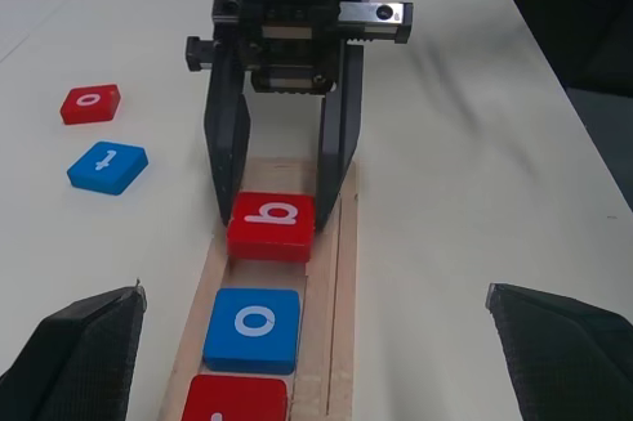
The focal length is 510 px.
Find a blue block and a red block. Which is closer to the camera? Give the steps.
Blue block: pixel (255, 322), depth ≈ 17.3 cm
Red block: pixel (272, 223), depth ≈ 20.1 cm
Depths: 17.3 < 20.1
Closer to the camera: blue block
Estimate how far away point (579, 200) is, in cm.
22.1
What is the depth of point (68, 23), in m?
0.418
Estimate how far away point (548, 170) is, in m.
0.237
